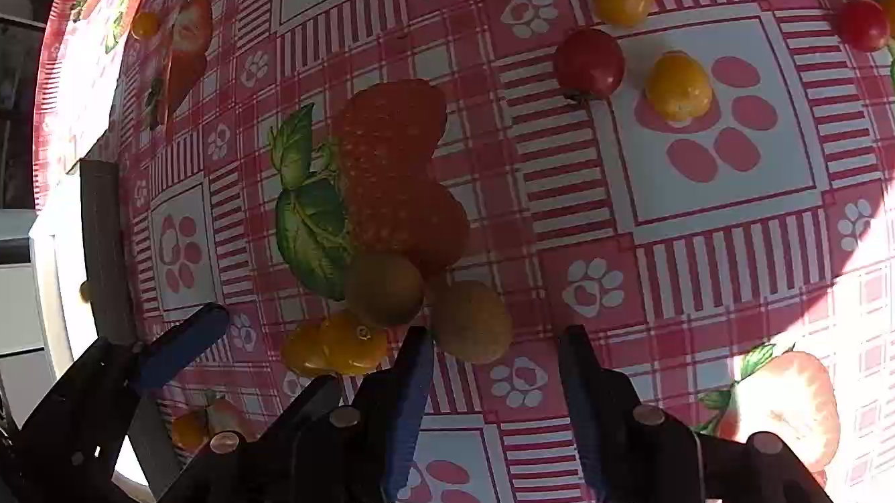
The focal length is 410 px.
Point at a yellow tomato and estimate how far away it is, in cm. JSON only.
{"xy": [677, 84], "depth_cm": 10.0}
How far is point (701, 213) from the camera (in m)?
0.114
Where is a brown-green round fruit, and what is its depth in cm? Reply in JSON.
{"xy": [383, 284], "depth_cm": 12.0}
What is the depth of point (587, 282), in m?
0.123
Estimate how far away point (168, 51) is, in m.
0.183
